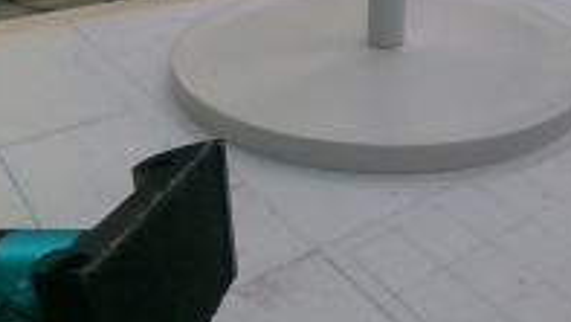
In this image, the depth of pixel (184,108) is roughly 0.288m.
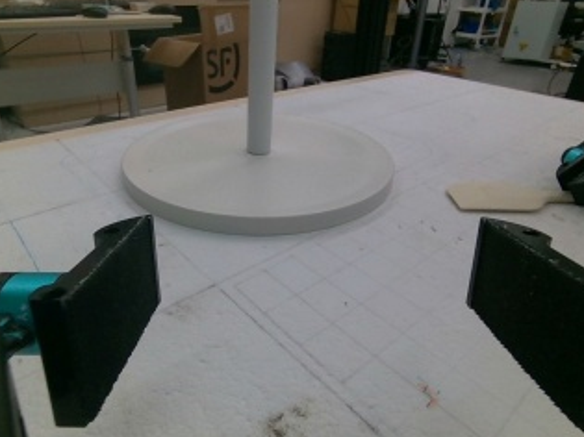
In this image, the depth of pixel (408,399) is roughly 0.151m.
